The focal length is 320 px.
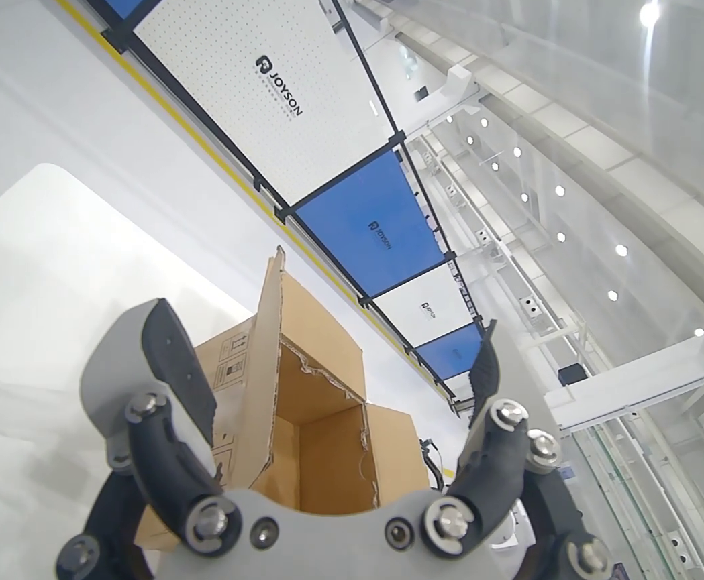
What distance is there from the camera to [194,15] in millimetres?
1738

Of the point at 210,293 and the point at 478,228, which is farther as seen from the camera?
the point at 478,228

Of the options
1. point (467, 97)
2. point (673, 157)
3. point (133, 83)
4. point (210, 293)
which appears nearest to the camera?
point (210, 293)

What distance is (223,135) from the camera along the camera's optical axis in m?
2.22

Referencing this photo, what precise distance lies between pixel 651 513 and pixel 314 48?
8314mm

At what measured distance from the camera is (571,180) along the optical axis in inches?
233.83

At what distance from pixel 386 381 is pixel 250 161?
2321 millimetres

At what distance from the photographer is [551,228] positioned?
6.92 meters

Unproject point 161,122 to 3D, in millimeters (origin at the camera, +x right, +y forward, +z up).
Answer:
(-1097, 1785, 970)

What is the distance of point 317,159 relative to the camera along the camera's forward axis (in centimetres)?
245.5

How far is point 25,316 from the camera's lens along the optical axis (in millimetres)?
306

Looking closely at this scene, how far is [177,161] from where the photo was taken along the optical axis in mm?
1770

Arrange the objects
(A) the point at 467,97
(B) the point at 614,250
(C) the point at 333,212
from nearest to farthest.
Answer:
(C) the point at 333,212 < (B) the point at 614,250 < (A) the point at 467,97

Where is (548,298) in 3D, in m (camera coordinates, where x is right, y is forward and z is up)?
(3.962, 6.625, -0.183)

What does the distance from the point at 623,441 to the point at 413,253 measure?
6077 millimetres

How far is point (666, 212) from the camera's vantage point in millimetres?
4618

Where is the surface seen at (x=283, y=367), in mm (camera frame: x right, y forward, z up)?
(-106, 490, -121)

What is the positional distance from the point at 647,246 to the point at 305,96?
5.95 m

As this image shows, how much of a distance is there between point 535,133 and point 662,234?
2.88m

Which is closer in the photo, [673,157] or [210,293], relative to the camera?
[210,293]

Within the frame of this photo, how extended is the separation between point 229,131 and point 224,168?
10.06 inches

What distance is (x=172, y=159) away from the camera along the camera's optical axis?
5.699 feet

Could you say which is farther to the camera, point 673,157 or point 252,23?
point 673,157
